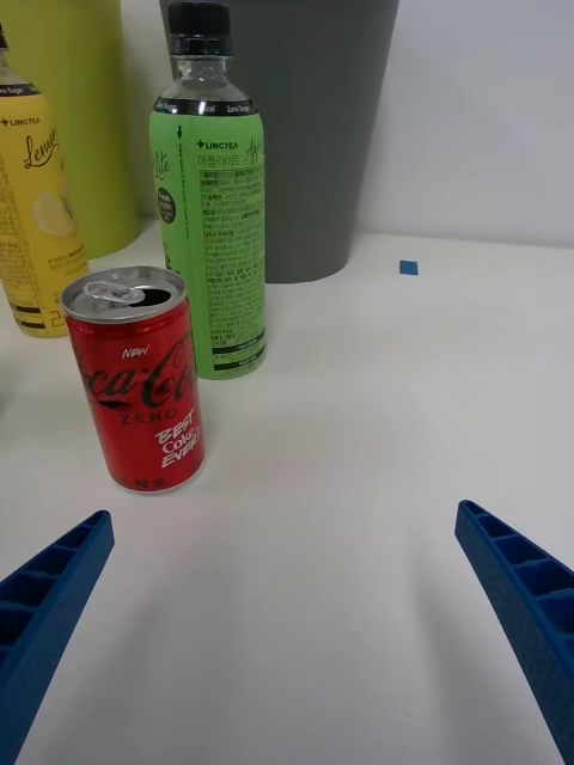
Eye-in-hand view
[request] Need the red can at 136,383's length. Say it as you would aloud.
[reply] four inches
[request] What would you say the width of the red can at 136,383 is? Say it as you would aloud.
[reply] two inches
